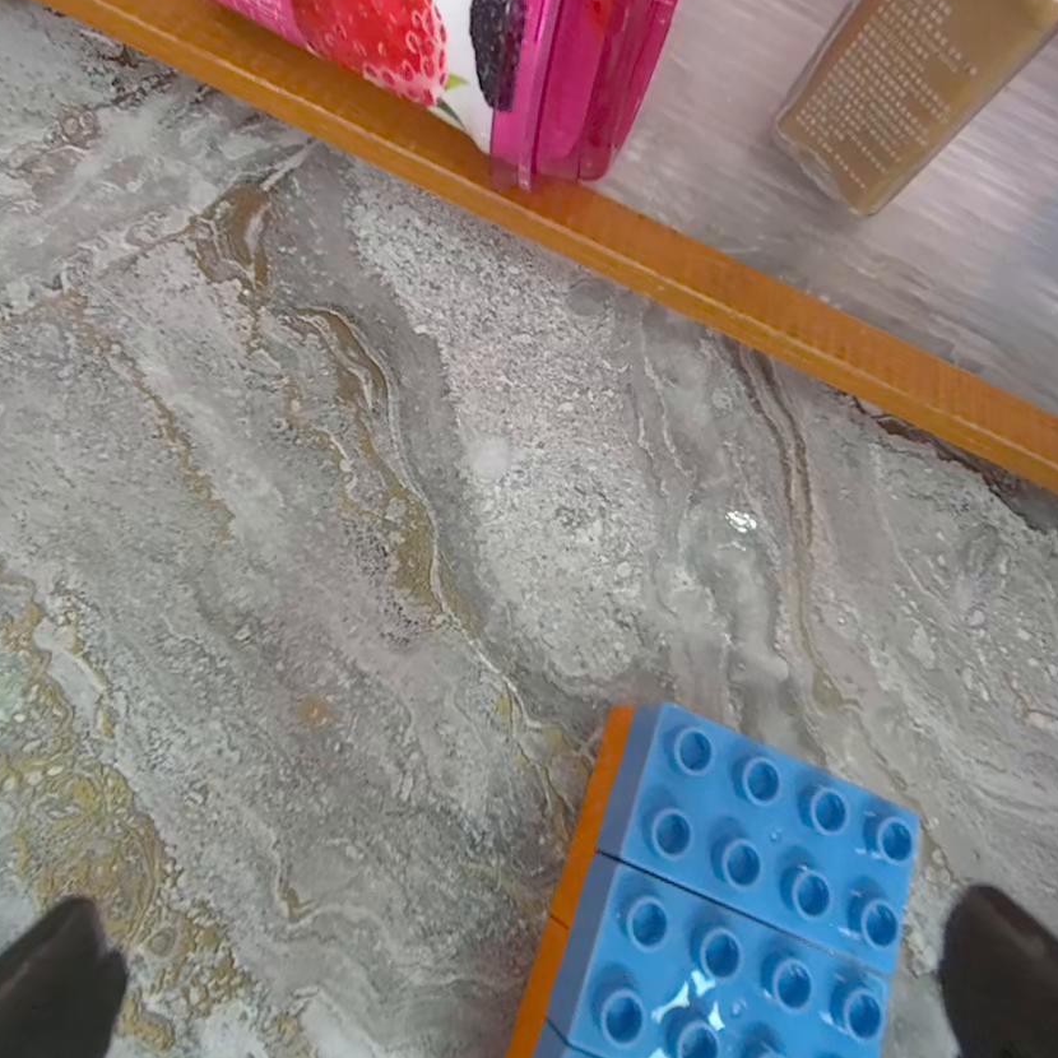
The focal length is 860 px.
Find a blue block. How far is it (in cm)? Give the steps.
Location: (724, 817)
Edge pixels: (620, 771), (907, 894)
Span in pixels = sqrt((907 - 620)**2 + (894 - 771)**2) = 312 px
Actual span ~ 6.6 cm
Distance = focal length * actual span / span in pixels = 860 * 6.6 / 312 = 18.2 cm
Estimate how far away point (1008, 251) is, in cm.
28.9
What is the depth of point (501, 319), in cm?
24.5
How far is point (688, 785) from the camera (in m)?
0.180
